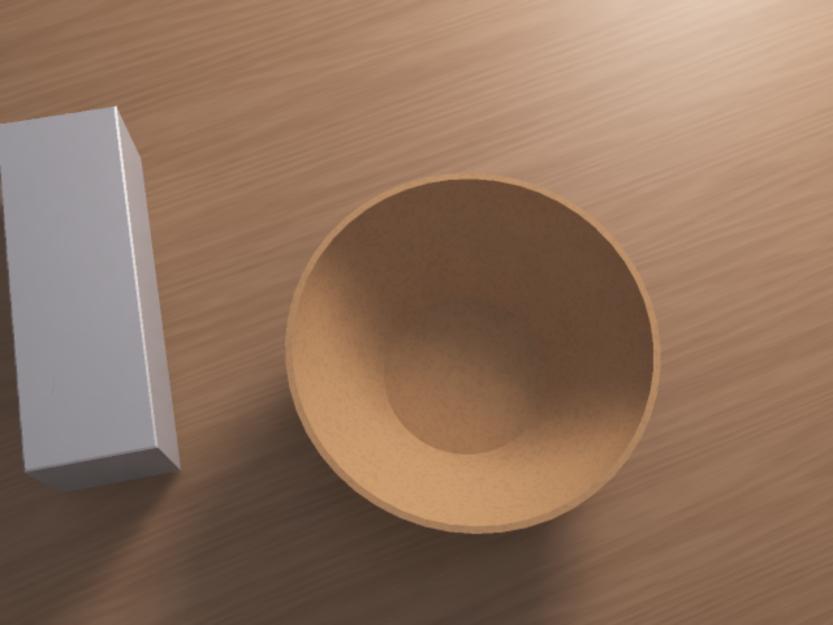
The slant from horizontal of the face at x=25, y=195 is 0°.
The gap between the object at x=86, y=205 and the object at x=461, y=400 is 5.5 cm.
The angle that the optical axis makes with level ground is 71°.
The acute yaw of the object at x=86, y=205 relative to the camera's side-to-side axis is 79°.
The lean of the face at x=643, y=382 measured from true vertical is 19°.
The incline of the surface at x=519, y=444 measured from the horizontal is 39°.
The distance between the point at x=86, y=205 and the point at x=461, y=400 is 18.5 cm.
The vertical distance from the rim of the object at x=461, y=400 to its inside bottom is 4.8 cm.
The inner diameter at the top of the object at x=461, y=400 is 15.0 cm.
